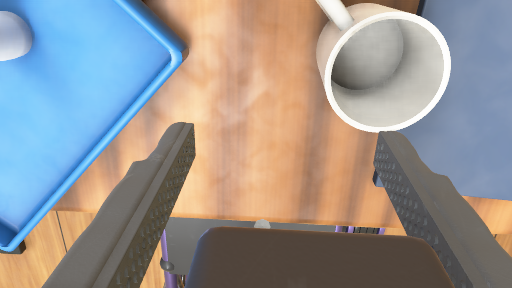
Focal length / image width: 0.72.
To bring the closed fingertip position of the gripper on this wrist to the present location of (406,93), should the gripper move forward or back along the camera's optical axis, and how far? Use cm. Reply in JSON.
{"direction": "forward", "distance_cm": 11.4}

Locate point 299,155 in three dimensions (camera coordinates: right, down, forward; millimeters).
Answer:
(43, 11, 366)

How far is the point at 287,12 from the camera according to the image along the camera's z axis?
12.18 inches

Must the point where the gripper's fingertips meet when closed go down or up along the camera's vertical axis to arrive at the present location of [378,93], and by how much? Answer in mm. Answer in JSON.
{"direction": "up", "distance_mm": 42}

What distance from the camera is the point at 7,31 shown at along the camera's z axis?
292 millimetres

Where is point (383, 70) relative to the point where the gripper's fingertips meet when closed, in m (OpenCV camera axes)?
(0.097, -0.063, 0.152)

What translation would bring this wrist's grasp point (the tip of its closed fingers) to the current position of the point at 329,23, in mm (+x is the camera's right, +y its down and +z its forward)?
(46, -96, 128)

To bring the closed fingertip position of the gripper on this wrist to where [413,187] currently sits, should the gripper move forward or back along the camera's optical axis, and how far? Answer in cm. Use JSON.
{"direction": "back", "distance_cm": 4.7}

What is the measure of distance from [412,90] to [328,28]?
0.08 m

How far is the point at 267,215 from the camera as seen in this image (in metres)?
0.40

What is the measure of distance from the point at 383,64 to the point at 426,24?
0.09 m

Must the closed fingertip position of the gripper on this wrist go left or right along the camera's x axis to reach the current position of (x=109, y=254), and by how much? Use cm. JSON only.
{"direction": "left", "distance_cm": 4.8}

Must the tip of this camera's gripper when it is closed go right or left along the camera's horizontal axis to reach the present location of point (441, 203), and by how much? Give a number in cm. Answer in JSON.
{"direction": "right", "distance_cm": 4.3}

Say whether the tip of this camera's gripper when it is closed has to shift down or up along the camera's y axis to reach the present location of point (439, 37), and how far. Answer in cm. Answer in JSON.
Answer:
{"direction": "up", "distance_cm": 6.5}

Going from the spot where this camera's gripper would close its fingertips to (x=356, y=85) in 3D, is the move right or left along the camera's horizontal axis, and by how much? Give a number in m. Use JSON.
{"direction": "right", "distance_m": 0.075}

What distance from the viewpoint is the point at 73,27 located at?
1.036 ft

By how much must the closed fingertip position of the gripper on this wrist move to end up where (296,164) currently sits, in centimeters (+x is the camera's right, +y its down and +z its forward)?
(2.7, 2.1, 20.3)

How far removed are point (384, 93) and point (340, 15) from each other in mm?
95

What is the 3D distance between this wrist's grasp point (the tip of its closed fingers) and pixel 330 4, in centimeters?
11.5

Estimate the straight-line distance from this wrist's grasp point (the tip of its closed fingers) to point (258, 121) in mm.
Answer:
186
